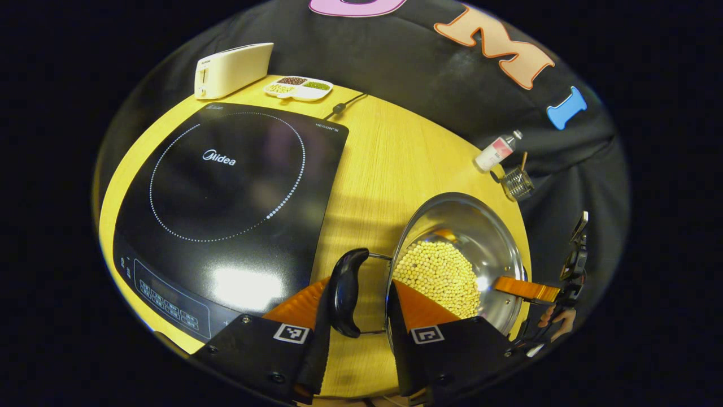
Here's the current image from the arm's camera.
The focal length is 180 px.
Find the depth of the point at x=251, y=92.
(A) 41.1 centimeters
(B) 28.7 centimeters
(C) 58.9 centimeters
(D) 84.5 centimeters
(B) 28.7 centimeters
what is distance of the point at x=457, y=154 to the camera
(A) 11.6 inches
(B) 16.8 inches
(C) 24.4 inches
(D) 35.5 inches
(B) 16.8 inches
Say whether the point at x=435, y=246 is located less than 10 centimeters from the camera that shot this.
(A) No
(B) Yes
(A) No
